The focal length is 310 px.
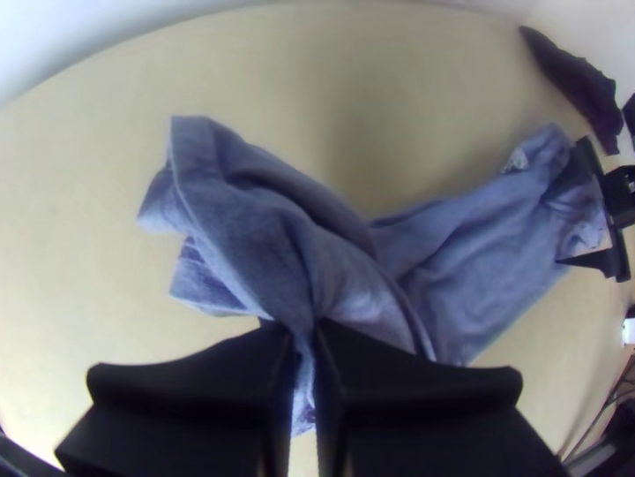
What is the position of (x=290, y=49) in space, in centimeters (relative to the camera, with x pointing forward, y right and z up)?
(28.3, -2.7, 20.5)

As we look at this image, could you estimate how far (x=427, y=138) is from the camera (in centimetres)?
29.2

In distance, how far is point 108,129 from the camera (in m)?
0.225

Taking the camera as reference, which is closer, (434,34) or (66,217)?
(66,217)

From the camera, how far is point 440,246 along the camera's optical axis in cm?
25.3

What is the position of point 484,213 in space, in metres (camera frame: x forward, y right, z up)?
(0.268, 0.165, 0.025)

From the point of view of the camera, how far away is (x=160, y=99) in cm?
24.2

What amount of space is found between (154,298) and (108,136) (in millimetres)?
159

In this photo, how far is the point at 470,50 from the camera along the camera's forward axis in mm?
358

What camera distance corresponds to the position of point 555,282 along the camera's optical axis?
284 mm

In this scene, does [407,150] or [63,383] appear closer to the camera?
[63,383]

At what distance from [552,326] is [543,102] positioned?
372mm

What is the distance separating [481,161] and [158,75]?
0.360 metres

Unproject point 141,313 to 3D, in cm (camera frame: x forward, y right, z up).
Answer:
(20.2, -13.6, -5.8)

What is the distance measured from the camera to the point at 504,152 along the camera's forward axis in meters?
0.317

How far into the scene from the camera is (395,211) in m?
0.264

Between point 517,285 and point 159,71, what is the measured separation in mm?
431

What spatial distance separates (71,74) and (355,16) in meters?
0.360

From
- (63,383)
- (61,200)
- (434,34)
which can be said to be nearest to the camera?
(63,383)

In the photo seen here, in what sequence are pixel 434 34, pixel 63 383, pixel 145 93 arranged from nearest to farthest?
pixel 63 383 < pixel 145 93 < pixel 434 34

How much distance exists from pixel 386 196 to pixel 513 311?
0.598 feet

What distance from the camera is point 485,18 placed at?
40.8 centimetres

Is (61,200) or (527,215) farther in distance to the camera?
(527,215)
